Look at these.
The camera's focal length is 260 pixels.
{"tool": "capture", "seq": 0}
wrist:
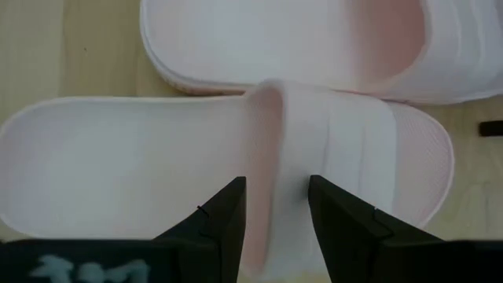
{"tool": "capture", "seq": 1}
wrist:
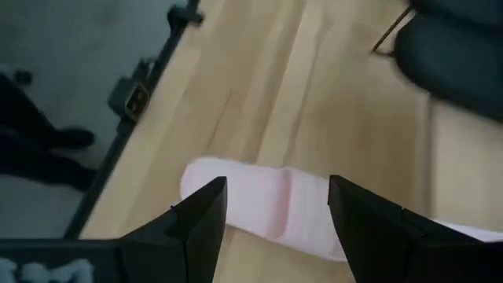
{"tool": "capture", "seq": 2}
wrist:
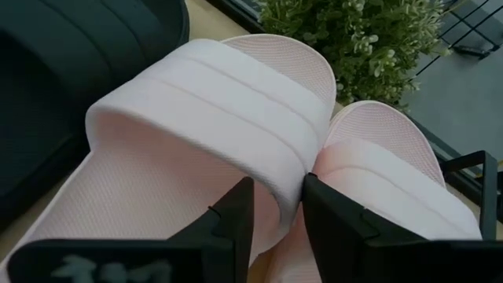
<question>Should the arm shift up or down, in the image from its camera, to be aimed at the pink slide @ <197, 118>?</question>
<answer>up</answer>
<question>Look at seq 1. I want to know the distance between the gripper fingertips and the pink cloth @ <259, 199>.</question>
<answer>0.220m</answer>
